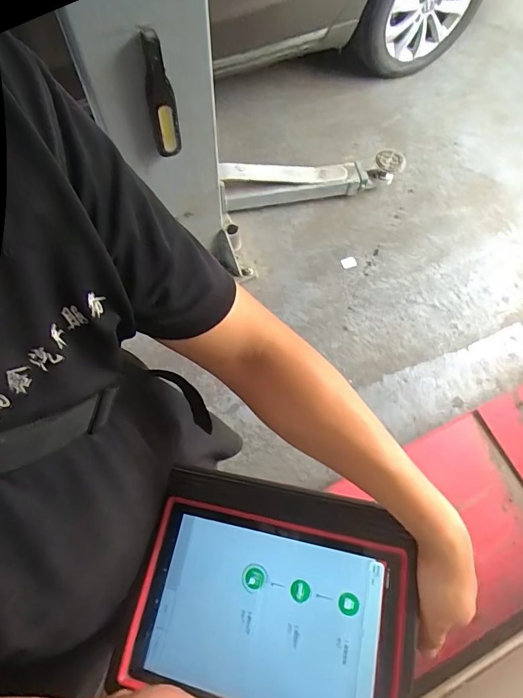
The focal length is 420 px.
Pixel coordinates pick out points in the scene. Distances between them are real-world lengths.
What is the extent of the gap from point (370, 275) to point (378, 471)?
4.642 ft

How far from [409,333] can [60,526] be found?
146.3 centimetres

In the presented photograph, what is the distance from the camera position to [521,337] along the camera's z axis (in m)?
1.551

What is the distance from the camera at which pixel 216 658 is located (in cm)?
37.4

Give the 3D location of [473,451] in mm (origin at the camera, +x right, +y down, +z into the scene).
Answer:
(643, 311, 1260)

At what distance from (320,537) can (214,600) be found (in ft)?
0.386

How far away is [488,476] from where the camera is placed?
122.9 cm

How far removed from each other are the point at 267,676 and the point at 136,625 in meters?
0.132

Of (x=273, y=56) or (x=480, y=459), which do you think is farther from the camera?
(x=273, y=56)

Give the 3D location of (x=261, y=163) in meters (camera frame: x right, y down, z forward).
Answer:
(-0.001, -0.704, 1.580)

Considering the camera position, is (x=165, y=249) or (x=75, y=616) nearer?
(x=165, y=249)

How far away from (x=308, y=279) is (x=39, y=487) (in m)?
1.412

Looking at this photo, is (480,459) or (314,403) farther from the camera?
(480,459)

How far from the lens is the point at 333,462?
363mm

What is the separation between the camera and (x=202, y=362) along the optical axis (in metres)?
0.351

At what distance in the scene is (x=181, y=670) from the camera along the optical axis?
0.373 metres

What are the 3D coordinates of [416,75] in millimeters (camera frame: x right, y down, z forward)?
(796, -1404, 2136)

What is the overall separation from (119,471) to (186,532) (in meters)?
0.133

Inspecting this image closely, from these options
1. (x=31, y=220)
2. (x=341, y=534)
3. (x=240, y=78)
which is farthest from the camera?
(x=240, y=78)

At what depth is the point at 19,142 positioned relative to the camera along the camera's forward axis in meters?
0.183

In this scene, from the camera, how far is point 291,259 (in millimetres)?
1664

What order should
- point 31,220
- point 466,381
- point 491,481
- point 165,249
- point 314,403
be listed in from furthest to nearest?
point 466,381, point 491,481, point 314,403, point 165,249, point 31,220

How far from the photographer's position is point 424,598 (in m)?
0.359
